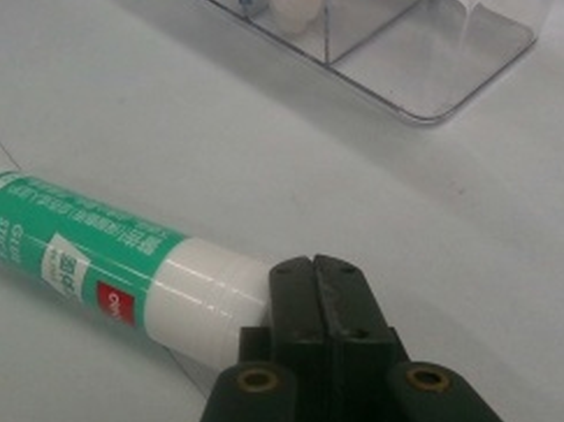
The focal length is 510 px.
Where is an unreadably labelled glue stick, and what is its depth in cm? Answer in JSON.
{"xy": [179, 288], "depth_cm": 10.6}
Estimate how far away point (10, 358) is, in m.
0.129
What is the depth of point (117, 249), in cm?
11.1
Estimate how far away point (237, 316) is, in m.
0.087
